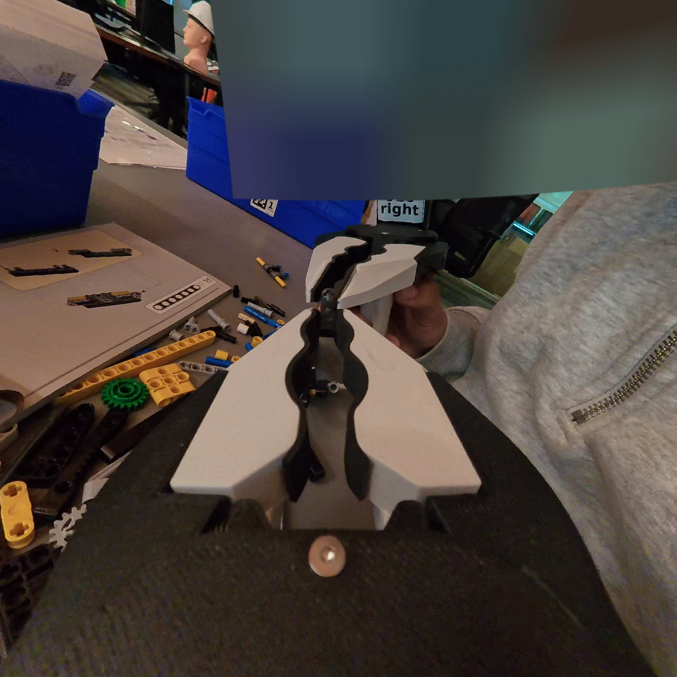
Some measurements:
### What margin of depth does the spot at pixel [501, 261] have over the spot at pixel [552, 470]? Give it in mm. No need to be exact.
About 4006 mm

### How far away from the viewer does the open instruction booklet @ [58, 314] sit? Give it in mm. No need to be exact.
About 188 mm

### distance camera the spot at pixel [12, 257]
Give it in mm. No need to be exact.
About 209 mm

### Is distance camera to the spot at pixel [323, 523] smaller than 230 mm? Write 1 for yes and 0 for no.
1

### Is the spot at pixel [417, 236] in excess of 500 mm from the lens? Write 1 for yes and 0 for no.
0

